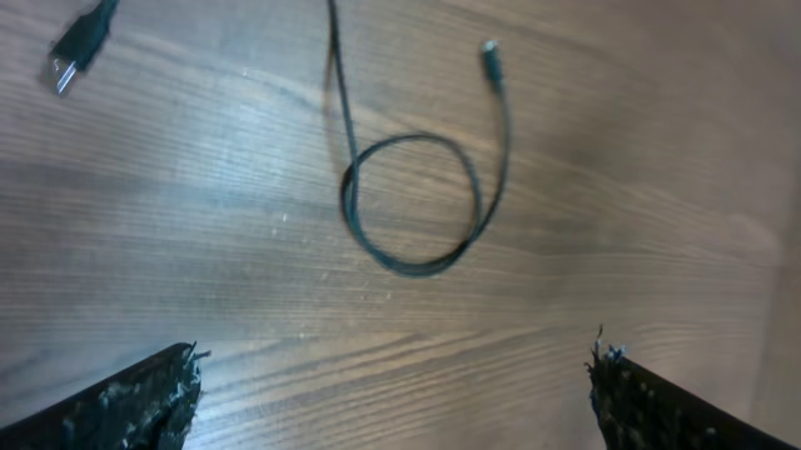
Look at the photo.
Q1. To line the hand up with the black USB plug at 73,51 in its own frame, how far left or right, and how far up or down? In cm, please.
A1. Go 15.6 cm left and 6.2 cm up.

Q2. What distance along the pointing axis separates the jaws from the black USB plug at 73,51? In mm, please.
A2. Still 138 mm.

